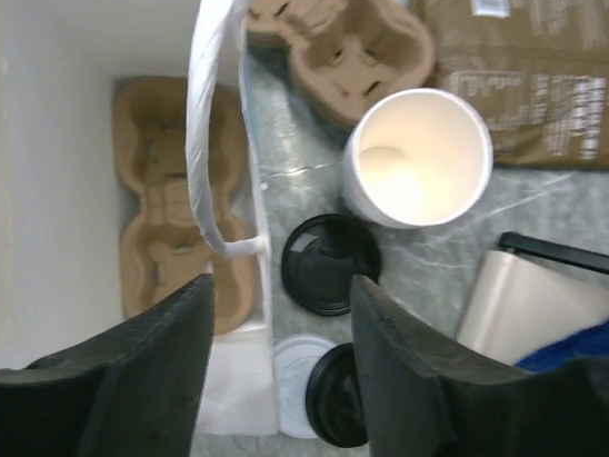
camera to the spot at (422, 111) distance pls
Estimated at 30 cm.

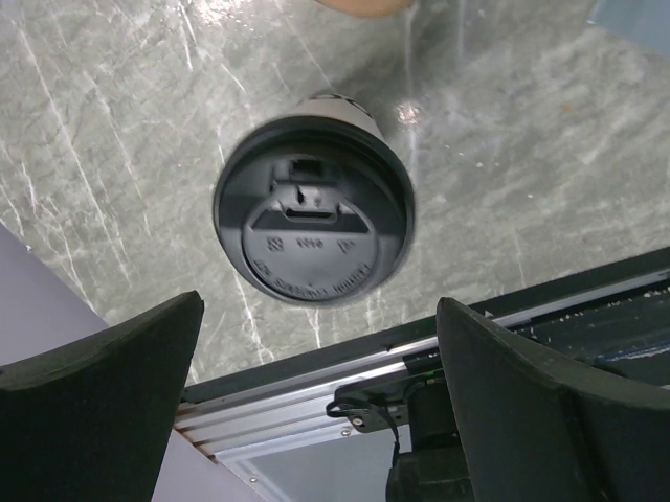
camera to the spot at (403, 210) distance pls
Estimated at 16 cm.

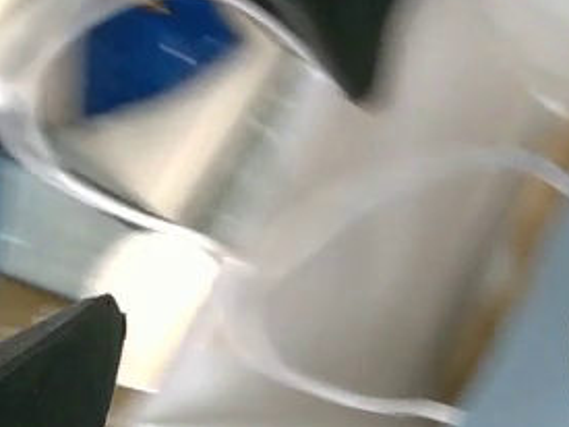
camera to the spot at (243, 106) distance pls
Estimated at 62 cm.

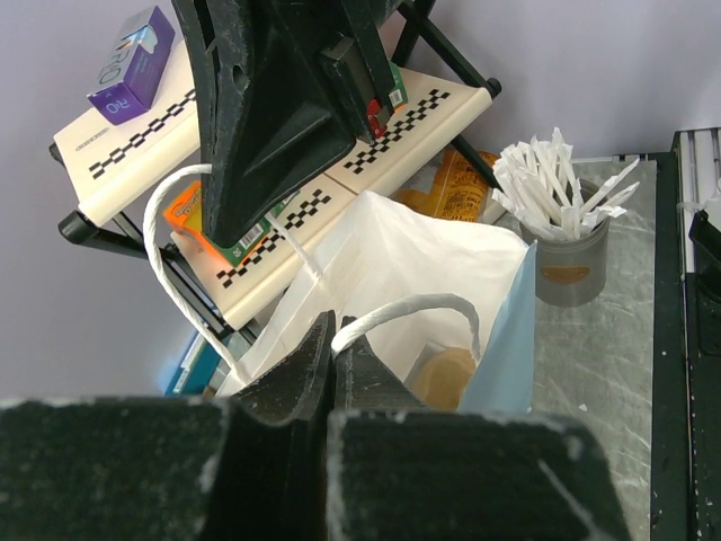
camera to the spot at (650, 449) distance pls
Estimated at 50 cm.

